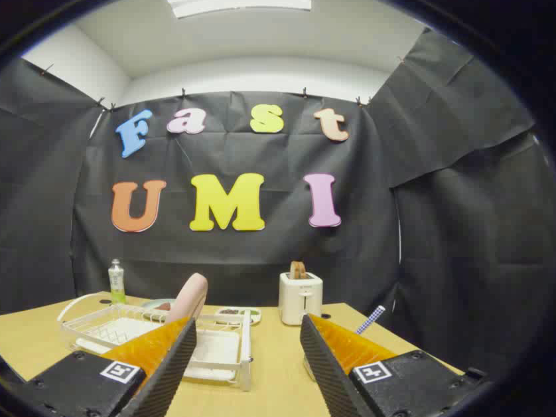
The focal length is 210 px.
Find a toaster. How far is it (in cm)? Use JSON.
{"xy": [300, 297], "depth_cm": 59.9}
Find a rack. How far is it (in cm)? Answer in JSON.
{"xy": [225, 356], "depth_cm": 37.6}
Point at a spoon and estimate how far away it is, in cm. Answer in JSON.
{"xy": [371, 319], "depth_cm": 30.0}
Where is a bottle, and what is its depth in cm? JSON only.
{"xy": [116, 281], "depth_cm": 63.8}
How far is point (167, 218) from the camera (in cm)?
94.0
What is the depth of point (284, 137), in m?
1.02
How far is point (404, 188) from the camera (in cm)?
84.0
